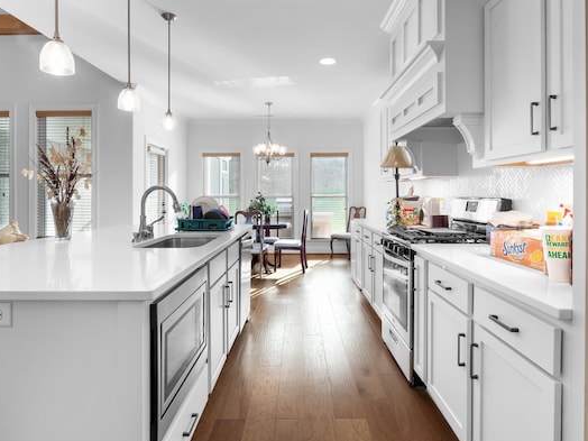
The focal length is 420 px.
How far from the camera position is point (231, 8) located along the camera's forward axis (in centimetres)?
350

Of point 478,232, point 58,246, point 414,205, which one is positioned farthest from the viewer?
point 414,205

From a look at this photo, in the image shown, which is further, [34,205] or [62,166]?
[34,205]

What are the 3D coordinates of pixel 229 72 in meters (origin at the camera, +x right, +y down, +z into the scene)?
(-0.82, -1.87, 5.27)

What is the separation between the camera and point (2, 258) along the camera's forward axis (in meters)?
1.83

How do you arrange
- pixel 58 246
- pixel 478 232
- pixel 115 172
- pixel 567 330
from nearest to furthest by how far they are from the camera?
pixel 567 330 → pixel 58 246 → pixel 478 232 → pixel 115 172

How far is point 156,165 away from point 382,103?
3.80 metres

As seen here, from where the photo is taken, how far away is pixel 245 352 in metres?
3.11

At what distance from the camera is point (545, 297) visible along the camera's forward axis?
1.23 m

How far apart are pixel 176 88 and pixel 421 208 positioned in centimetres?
392

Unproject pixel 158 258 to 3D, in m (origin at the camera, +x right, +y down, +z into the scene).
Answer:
(-0.60, 0.17, 1.83)

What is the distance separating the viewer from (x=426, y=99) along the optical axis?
274cm

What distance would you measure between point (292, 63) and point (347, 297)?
2822 mm

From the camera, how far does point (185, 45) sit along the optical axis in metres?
4.36

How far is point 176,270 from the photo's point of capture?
1.54 meters

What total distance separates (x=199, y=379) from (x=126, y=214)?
4.50 metres

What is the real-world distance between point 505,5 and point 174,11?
263 cm

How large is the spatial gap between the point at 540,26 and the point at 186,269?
1.77 meters

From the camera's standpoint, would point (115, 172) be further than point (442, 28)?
Yes

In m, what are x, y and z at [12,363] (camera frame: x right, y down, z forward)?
(-0.85, 0.43, 1.26)

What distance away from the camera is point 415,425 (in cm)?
212

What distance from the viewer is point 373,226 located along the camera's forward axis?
4.30 meters

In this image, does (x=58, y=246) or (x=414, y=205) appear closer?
(x=58, y=246)
